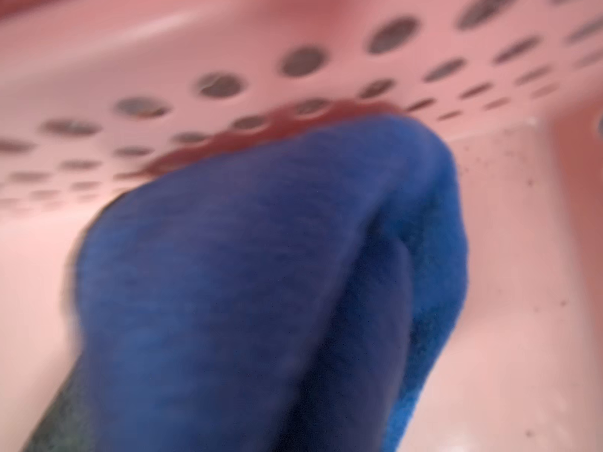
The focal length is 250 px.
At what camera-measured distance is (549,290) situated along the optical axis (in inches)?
3.57

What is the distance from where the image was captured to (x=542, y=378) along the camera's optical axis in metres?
0.09

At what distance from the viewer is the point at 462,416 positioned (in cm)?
9.6

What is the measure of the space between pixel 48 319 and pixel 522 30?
187mm

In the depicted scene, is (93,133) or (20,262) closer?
(93,133)

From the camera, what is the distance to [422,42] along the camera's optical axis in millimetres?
47

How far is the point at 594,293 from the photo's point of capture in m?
0.09

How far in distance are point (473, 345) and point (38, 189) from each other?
155 millimetres

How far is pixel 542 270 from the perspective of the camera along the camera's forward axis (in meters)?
0.09

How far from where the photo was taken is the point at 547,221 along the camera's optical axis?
0.09 metres

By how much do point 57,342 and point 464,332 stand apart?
173mm

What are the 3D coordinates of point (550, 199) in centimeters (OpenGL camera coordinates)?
(8.8, 0.9, -8.9)

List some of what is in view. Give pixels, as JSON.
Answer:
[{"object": "blue cloth", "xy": [257, 274]}]

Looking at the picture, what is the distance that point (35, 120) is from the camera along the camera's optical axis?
0.05m

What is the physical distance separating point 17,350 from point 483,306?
202 mm

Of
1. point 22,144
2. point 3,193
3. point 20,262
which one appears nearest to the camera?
point 22,144

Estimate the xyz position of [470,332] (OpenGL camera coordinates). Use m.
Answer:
(0.063, -0.037, -0.095)

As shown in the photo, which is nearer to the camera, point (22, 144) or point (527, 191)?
point (22, 144)
